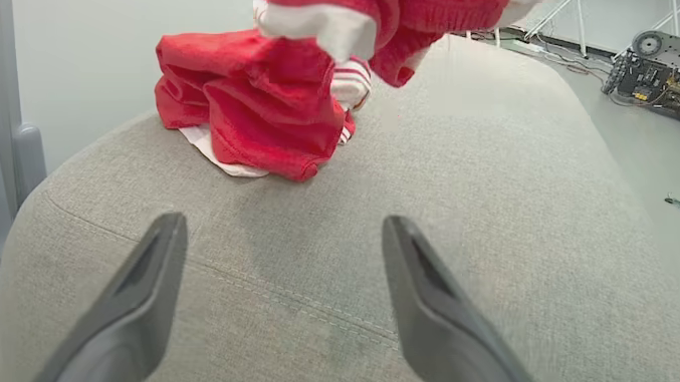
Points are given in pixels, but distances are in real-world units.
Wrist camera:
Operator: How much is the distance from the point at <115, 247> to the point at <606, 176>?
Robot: roughly 19.1 in
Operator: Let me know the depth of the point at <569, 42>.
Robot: roughly 130.1 in
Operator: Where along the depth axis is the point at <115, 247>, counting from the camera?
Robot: roughly 12.5 in
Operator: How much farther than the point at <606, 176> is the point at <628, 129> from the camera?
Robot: roughly 58.6 in
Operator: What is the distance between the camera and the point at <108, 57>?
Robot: roughly 27.8 in
